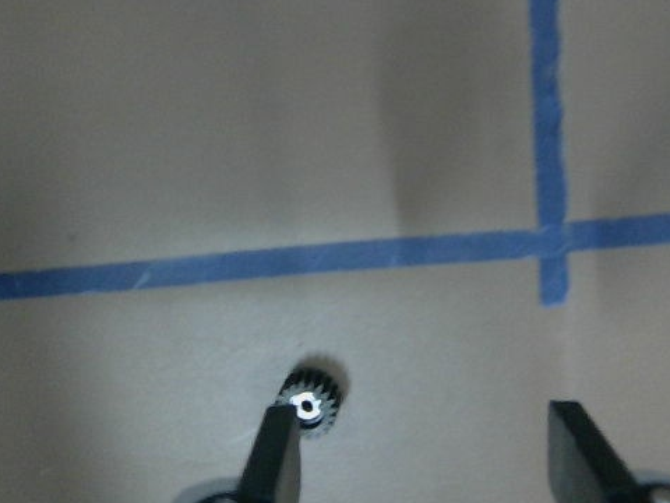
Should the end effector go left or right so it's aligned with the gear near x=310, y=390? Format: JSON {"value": "left"}
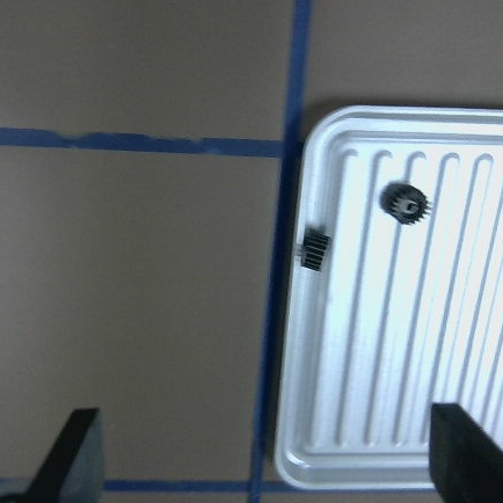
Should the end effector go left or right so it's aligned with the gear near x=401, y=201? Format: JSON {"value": "right"}
